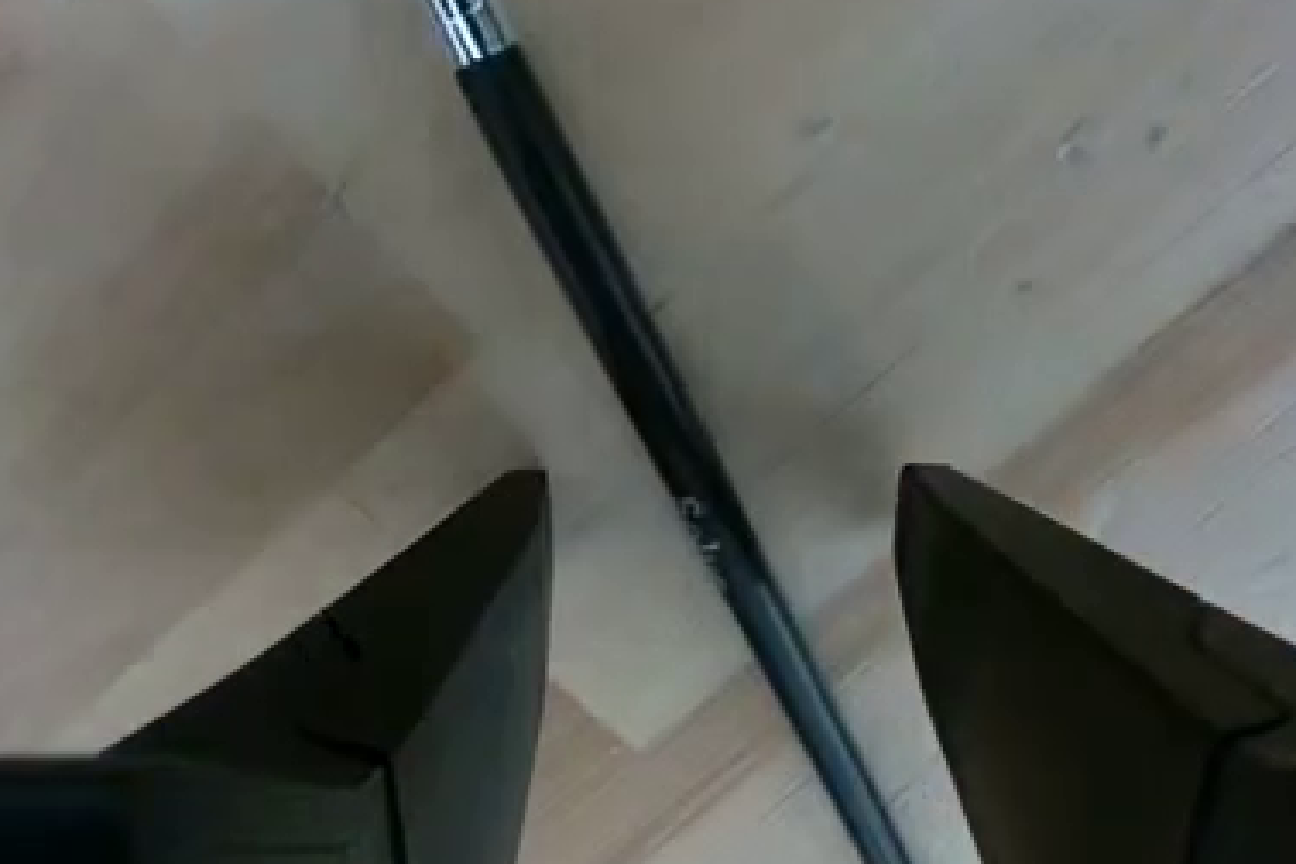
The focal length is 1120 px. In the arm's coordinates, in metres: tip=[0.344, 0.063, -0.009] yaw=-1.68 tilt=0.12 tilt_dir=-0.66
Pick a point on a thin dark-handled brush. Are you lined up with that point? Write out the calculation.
Thin dark-handled brush: pixel (594, 293)
Spot straight below the gripper: (744, 514)
Gap right in the picture ≈ -0.015 m
Gap up in the picture ≈ 0.023 m
Picture right, in the arm's axes = (cos(yaw), sin(yaw)) = (cos(-1.68), sin(-1.68)) = (-0.109, -0.994)
Picture up, in the arm's axes = (-sin(yaw), cos(yaw)) = (0.994, -0.109)
Move = gap right × picture right + gap up × picture up = -0.015 × (-0.109, -0.994) + 0.023 × (0.994, -0.109) = (0.024, 0.012) m
Goal = tip + move = (0.344, 0.063) + (0.024, 0.012) = (0.368, 0.075) m
Distance to move = √(0.024² + 0.012²) = 0.027 m
Lined up (within 0.02 m)? 0.027 ≥ 0.02, so no
